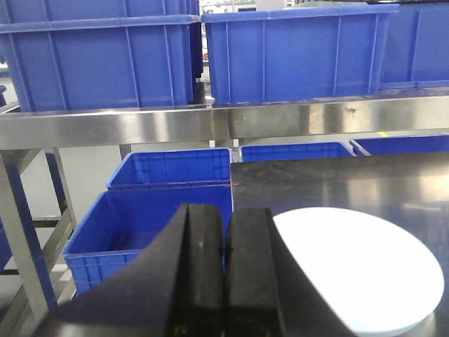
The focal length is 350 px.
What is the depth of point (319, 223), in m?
0.423
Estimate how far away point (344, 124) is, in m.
0.616
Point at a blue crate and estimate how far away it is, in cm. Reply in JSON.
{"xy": [323, 52], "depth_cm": 65.2}
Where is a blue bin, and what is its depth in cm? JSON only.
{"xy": [317, 150], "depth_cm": 139.3}
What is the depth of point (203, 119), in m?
0.609
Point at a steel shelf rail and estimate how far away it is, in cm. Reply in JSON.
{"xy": [418, 109], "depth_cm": 60.9}
